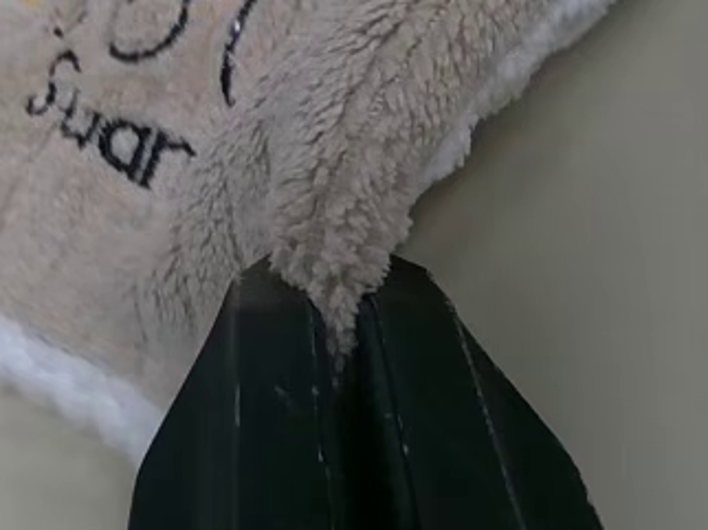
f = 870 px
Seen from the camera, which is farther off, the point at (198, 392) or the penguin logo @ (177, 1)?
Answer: The more distant is the penguin logo @ (177, 1).
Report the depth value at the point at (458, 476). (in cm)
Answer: Its depth is about 6.6 cm.
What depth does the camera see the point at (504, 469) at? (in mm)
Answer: Approximately 67 mm.
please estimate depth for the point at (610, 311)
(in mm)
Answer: Close to 100 mm.
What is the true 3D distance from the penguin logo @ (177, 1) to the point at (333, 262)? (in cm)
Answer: Just about 7.7 cm.
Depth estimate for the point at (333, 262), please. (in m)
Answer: Depth: 0.082 m.
